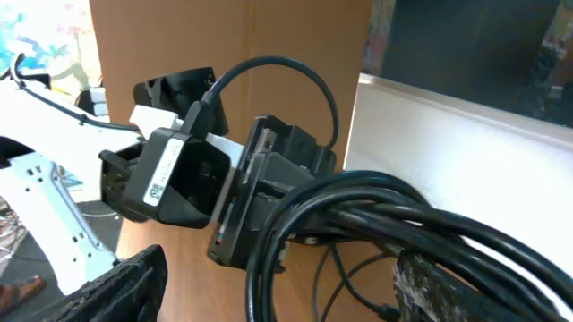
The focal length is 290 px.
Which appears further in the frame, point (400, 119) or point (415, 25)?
point (415, 25)

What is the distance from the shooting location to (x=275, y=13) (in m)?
0.870

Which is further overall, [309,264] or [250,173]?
[309,264]

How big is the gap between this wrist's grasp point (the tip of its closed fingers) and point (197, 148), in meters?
0.075

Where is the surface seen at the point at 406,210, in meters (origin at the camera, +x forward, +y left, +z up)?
(0.101, -0.043, -0.018)

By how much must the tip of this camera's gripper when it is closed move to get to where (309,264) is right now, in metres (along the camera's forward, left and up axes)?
(0.619, -0.061, -0.223)

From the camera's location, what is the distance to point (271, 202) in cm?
16.8

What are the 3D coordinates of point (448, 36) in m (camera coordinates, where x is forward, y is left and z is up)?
(0.860, -0.491, 0.368)

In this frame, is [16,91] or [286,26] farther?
[286,26]

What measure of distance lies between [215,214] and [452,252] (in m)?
0.123

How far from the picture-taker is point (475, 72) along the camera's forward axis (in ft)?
2.537

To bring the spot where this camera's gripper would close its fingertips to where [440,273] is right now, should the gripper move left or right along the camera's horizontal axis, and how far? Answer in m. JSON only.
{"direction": "right", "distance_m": 0.040}

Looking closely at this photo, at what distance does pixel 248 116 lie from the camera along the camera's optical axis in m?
0.977

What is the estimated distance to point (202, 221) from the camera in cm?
15.6

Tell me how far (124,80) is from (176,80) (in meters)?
0.698

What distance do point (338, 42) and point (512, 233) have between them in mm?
736

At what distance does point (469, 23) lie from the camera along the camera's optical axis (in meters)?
0.803

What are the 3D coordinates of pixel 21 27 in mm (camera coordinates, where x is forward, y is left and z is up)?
(1809, 1644, 830)

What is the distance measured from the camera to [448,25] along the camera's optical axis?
86.6 cm

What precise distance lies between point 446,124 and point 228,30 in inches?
25.83

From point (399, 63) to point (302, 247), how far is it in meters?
0.733

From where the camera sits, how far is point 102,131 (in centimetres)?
32.0

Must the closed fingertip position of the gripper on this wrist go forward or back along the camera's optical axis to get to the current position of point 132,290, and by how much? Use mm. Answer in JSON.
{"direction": "back", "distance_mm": 22}

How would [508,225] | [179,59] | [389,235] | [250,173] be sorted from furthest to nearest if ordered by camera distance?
[179,59], [508,225], [250,173], [389,235]

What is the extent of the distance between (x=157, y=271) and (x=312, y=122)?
102.4cm

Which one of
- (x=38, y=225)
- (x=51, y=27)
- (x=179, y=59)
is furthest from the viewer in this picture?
(x=51, y=27)

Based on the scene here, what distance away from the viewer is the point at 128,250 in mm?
699
